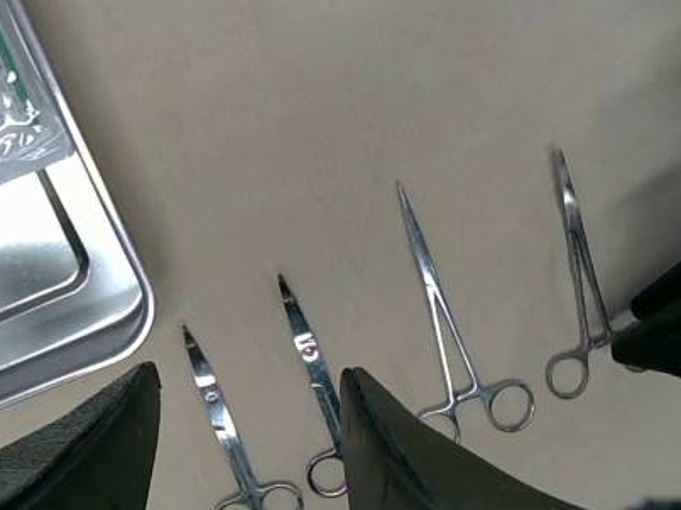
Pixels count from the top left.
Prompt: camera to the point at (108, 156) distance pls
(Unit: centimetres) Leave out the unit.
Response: 31.7

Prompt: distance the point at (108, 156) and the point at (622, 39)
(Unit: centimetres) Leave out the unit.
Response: 26.1

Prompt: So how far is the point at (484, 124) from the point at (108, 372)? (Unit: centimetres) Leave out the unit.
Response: 23.1

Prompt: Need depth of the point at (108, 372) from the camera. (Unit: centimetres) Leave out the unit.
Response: 33.6

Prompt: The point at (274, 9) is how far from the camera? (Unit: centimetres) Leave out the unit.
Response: 32.0

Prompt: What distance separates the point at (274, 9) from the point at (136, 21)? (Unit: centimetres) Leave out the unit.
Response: 6.5

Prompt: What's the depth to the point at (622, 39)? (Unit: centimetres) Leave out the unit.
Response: 35.3

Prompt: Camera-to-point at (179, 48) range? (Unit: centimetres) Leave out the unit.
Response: 31.5

